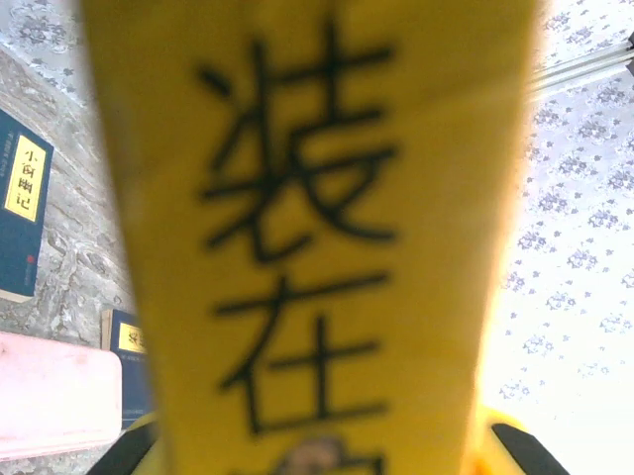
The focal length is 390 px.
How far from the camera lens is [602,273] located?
66.3 centimetres

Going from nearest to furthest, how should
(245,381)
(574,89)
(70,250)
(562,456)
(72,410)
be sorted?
(245,381) → (72,410) → (70,250) → (562,456) → (574,89)

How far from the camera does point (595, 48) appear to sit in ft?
2.48

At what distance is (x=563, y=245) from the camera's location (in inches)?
27.25

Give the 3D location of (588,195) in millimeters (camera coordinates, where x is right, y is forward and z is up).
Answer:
(505, 708, 78)

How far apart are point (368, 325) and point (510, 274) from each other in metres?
0.74

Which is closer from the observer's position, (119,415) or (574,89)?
(119,415)

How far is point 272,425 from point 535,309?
74.0 cm

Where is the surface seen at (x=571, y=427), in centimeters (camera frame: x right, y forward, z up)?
(40.7, 61.0, -30.2)

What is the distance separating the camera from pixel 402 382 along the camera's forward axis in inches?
2.06

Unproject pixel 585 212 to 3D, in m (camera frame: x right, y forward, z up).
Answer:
(0.494, 0.701, 0.046)

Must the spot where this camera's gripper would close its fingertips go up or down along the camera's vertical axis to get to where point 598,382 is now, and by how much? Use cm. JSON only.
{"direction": "down", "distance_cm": 19.8}

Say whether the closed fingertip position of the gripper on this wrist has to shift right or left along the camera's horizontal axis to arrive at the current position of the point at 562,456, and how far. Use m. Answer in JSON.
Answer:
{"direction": "right", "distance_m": 0.386}

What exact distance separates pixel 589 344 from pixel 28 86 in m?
0.89

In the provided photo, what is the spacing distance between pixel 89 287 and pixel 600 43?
970 millimetres

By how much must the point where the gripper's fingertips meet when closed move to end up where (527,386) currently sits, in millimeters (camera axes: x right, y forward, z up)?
(352, 548, -214)

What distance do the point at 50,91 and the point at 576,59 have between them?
91.7cm

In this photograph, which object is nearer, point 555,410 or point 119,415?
point 119,415

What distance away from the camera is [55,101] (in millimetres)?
498

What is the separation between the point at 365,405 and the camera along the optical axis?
0.05 m

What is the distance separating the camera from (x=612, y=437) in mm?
593

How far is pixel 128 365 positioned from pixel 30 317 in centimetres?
13.9

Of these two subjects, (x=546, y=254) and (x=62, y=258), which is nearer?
(x=62, y=258)

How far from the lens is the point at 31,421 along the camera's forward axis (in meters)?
0.31

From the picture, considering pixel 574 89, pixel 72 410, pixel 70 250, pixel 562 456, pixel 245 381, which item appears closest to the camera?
pixel 245 381

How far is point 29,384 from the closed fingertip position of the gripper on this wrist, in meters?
0.33

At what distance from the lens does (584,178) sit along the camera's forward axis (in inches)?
28.31
